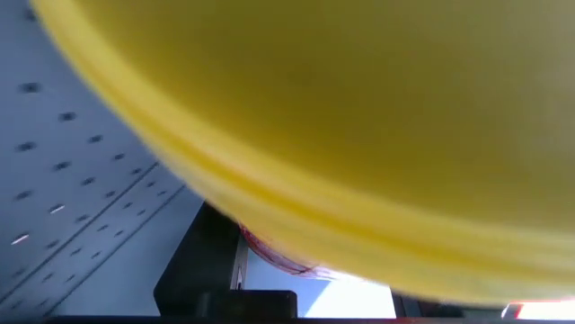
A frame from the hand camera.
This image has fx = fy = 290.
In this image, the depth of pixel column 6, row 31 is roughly 122 mm.
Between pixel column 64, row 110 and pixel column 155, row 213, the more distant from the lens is pixel column 155, row 213.
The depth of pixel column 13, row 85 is 135 mm.
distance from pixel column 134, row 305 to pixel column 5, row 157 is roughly 158 mm
